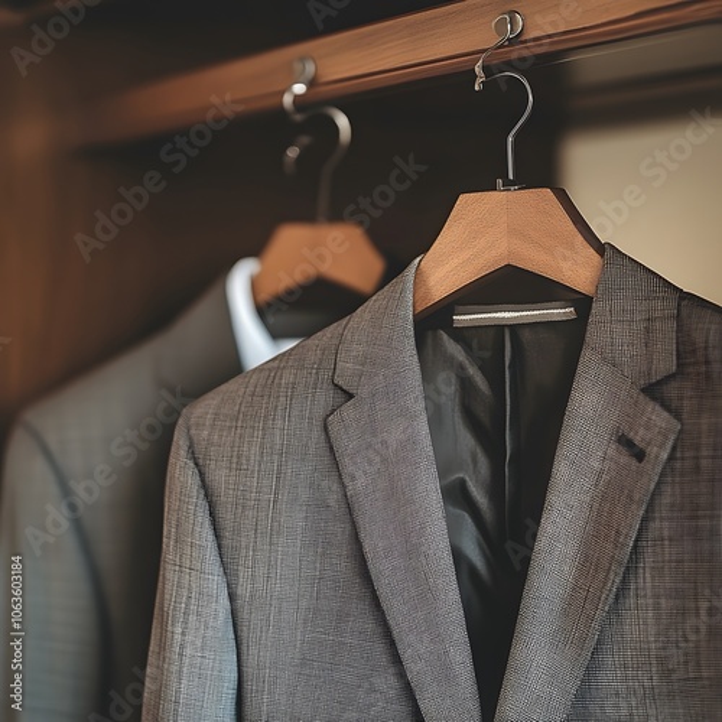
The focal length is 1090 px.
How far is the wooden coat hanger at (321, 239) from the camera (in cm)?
126.5
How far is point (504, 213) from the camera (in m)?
0.94
